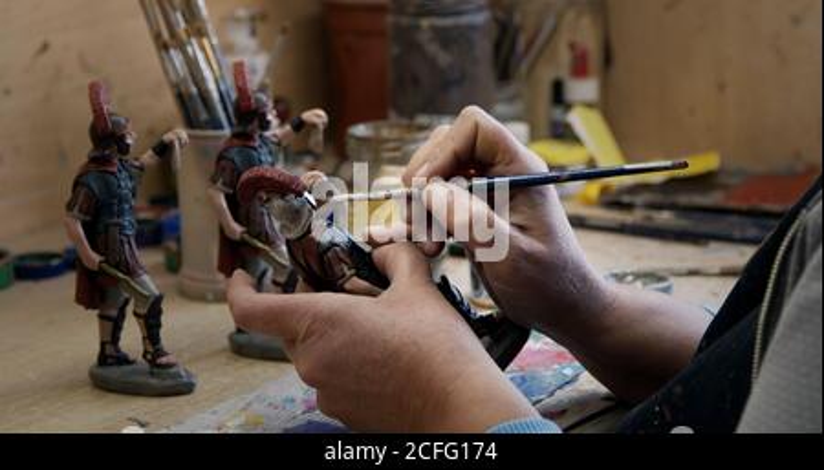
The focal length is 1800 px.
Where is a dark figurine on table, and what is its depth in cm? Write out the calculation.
Position in the image: (119, 256)
Edges: (97, 85), (134, 392)
Size in pixels = sqrt((134 - 97)^2 + (392 - 85)^2) = 309 px
Physical size: about 16.7 cm
Distance from the camera = focal length * physical size / size in pixels = 1800 * 16.7 / 309 = 97.3 cm
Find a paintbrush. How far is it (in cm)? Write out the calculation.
Position in the image: (528, 180)
Edges: (334, 202), (689, 165)
Size in pixels = sqrt((689 - 334)^2 + (202 - 165)^2) = 357 px
Physical size: about 17.7 cm
Distance from the camera = focal length * physical size / size in pixels = 1800 * 17.7 / 357 = 89.2 cm
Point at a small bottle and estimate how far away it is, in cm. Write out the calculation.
Position in the image: (581, 79)
Edges: (577, 42), (585, 103)
Size in pixels = sqrt((585 - 577)^2 + (103 - 42)^2) = 62 px
Physical size: about 5.2 cm
Distance from the camera = focal length * physical size / size in pixels = 1800 * 5.2 / 62 = 151.0 cm
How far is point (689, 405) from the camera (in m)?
0.820
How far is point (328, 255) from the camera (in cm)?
90.1
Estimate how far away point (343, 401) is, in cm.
85.6
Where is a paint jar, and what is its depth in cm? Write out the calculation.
Position in the image: (200, 218)
Edges: (198, 130), (200, 299)
Size in pixels = sqrt((200 - 198)^2 + (299 - 130)^2) = 169 px
Physical size: about 10.7 cm
Distance from the camera = focal length * physical size / size in pixels = 1800 * 10.7 / 169 = 114.0 cm
